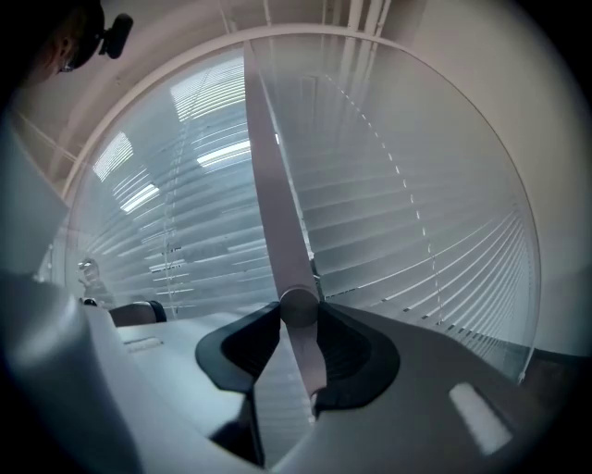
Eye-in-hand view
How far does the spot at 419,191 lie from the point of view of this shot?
About 174 millimetres
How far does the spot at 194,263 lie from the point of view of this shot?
About 169 millimetres
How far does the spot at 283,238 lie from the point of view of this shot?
About 114 millimetres
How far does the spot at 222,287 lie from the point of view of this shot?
About 162 millimetres
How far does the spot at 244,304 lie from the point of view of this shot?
About 157 millimetres
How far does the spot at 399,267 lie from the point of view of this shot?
About 153 millimetres
